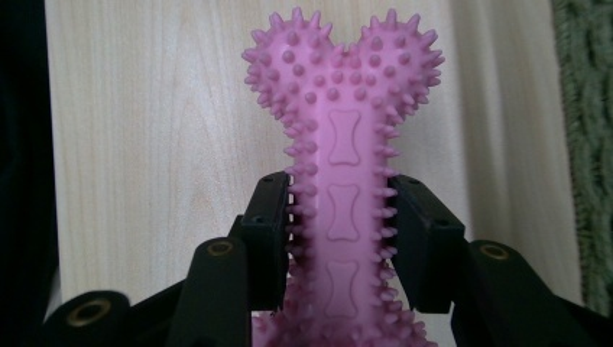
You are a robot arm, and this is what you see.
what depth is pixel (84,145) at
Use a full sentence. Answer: The camera depth at pixel (84,145) is 14.8 centimeters.
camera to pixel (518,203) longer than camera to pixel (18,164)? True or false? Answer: false
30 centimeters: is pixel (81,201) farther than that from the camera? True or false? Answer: false
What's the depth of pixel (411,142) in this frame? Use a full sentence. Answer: From where the picture was taken, pixel (411,142) is about 14.0 centimeters away.
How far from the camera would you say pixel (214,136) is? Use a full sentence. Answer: The image puts pixel (214,136) at a depth of 14.6 centimeters.
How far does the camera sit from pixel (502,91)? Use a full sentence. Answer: Along the camera's viewing axis, pixel (502,91) is 13.9 centimeters out.
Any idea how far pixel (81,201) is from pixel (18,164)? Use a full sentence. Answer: Pixel (18,164) lies at a distance from pixel (81,201) of about 9.9 centimeters.
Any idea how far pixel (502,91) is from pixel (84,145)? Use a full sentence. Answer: The real-world distance between pixel (502,91) and pixel (84,145) is approximately 19.5 centimeters.
